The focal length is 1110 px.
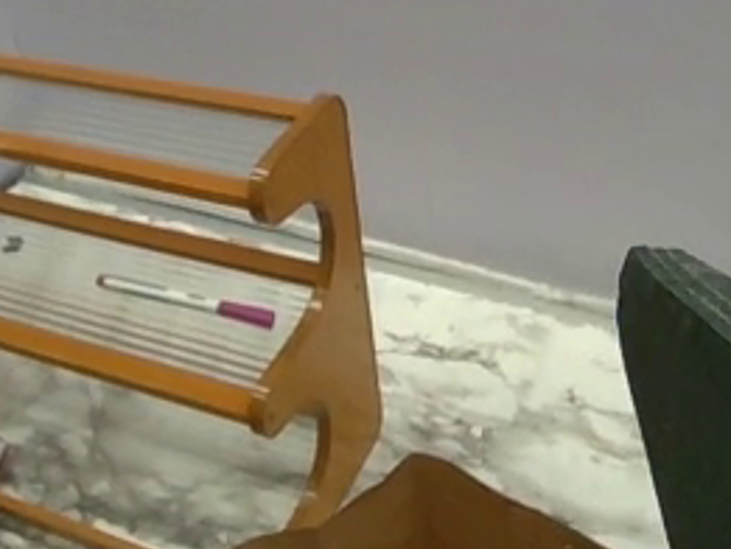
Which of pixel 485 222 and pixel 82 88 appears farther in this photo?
pixel 485 222

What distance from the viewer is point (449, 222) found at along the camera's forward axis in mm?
1004

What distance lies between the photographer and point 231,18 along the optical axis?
3.176ft

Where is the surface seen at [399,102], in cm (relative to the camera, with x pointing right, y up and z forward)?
(2.9, 14.9, 94.4)

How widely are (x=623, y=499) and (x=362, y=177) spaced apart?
0.38 m

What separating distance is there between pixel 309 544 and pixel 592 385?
0.43 meters

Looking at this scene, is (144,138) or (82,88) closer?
(144,138)

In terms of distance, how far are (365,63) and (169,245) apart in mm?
246

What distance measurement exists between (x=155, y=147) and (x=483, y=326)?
14.71 inches

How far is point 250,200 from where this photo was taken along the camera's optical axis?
61.7 cm

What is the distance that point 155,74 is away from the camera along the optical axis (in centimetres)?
105.8

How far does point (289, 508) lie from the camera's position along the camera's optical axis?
32.43 inches

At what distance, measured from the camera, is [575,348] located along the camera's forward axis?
921mm

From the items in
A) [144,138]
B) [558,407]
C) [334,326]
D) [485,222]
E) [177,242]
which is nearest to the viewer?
[144,138]

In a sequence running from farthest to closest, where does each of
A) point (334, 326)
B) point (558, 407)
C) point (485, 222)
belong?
point (485, 222) > point (558, 407) > point (334, 326)

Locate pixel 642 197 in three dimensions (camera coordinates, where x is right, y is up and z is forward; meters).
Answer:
(0.223, 0.063, 0.892)

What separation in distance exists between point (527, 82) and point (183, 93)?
0.29 metres

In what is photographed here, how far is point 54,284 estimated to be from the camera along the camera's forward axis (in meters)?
0.80

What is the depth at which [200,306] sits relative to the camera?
75.8 centimetres

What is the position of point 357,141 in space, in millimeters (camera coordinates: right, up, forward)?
(-8, 121, 993)

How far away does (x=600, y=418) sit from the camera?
0.86 metres

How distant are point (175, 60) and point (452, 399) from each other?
0.42m
